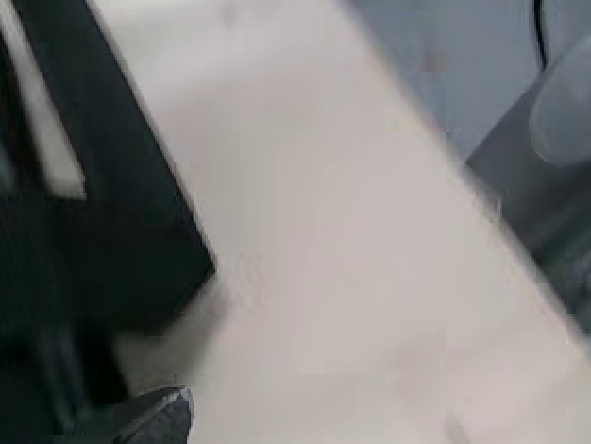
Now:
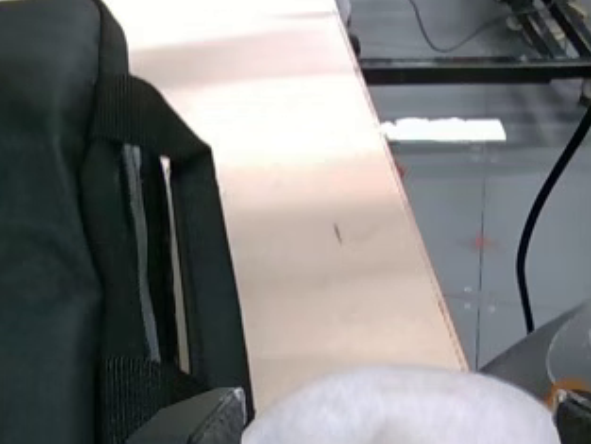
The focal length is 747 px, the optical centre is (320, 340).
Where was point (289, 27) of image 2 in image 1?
out of view
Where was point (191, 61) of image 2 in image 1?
out of view
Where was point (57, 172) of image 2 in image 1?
out of view
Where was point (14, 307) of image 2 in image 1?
out of view
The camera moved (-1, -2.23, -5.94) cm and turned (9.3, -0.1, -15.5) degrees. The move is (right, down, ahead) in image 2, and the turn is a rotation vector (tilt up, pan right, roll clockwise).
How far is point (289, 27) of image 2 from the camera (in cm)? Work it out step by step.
Match in image 1: out of view, so can't triangulate
Depth by eye ≈ 40.0 cm
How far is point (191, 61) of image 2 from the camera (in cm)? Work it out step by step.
Match in image 1: out of view, so can't triangulate
Depth by eye ≈ 37.8 cm
